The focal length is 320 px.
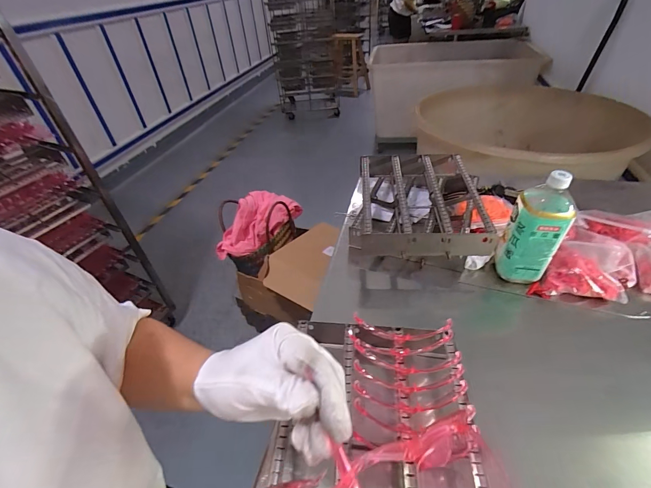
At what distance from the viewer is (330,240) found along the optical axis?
1078 millimetres

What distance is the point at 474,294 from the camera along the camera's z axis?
2.114ft

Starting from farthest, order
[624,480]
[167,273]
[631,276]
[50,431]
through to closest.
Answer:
[167,273] → [631,276] → [624,480] → [50,431]

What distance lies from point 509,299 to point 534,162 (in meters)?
0.646

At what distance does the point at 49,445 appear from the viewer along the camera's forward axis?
7.86 inches

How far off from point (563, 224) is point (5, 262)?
682 millimetres

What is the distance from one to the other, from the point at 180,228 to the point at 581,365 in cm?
215.4

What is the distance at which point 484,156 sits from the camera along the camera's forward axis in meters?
1.082

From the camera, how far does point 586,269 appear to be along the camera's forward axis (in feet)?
2.012

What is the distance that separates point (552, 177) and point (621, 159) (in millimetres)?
793

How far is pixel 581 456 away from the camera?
42.6 cm

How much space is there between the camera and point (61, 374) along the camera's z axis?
22.0 cm

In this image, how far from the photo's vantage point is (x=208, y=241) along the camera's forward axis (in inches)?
81.61

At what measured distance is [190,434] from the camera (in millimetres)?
449

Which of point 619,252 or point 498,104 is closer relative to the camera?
point 619,252

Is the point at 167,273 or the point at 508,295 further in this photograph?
the point at 167,273

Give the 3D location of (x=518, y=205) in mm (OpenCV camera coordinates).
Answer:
(344, -69, 570)

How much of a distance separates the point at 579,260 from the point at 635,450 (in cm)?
33.1

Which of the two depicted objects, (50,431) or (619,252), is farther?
(619,252)

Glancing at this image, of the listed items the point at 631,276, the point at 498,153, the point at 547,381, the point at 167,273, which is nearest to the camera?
the point at 547,381

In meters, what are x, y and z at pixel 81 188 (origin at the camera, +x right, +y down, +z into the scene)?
(-0.852, -0.193, 1.118)

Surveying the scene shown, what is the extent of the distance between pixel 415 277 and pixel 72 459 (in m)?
0.642

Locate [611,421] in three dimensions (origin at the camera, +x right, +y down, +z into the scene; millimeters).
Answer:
(402, 249, 450)
